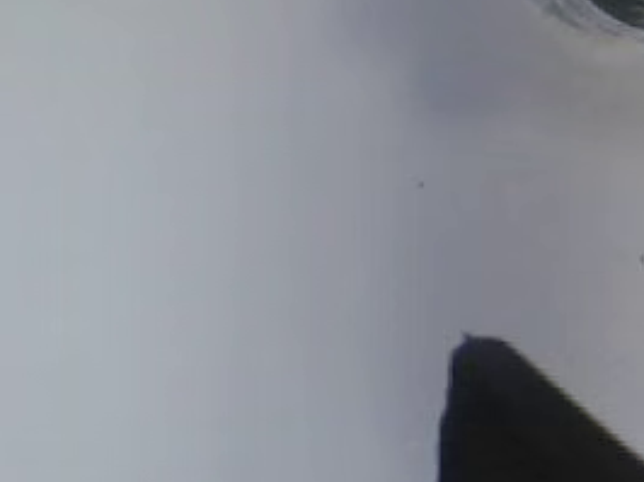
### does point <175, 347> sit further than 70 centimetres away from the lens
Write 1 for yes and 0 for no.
0

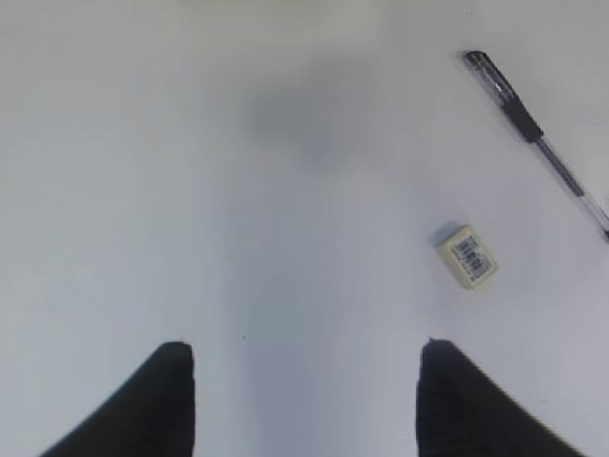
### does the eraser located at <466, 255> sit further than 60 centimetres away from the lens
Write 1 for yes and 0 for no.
0

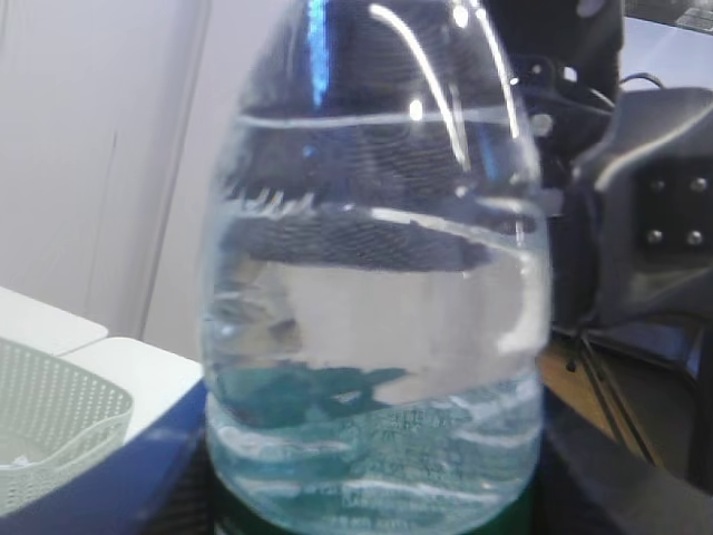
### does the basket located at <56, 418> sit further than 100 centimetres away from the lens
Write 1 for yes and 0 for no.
0

